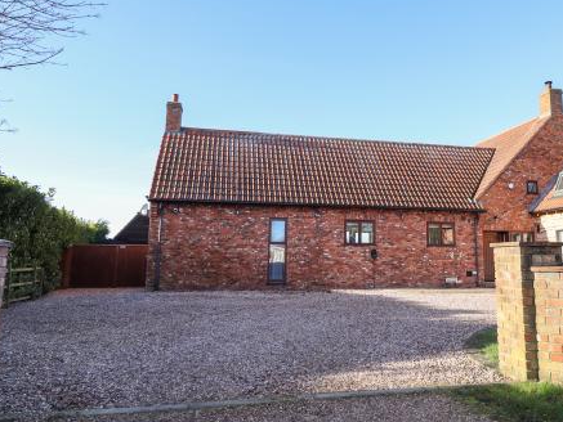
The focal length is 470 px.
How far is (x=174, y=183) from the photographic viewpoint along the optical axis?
18.8m

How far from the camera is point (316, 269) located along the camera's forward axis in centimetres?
1860

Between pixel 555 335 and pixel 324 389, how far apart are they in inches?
103

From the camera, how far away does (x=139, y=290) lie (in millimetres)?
18867

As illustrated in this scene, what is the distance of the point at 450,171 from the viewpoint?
21480 millimetres

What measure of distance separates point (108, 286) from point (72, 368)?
14.8 meters

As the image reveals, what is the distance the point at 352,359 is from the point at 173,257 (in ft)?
40.5

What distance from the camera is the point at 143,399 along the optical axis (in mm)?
5221

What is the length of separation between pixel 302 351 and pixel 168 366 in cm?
192

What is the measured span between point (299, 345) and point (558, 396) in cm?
402

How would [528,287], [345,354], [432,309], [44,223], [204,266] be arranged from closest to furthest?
[528,287] → [345,354] → [432,309] → [44,223] → [204,266]

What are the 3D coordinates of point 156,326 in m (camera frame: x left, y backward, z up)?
(2.38, -9.79, -2.23)

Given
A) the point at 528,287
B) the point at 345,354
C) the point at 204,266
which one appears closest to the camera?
the point at 528,287

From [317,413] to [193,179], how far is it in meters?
15.3

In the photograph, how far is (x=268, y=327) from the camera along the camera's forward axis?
944 cm

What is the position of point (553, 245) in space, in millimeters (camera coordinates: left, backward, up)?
(-3217, -5285, -411)

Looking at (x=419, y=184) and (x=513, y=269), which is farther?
(x=419, y=184)

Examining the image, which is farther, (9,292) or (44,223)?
(44,223)

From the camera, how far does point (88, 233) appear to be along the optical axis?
2684cm

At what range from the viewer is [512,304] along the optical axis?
5445 mm

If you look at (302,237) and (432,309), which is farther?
(302,237)

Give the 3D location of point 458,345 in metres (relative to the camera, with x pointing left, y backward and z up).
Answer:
(-2.88, -7.54, -2.19)

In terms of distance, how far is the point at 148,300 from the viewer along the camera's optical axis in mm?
14558
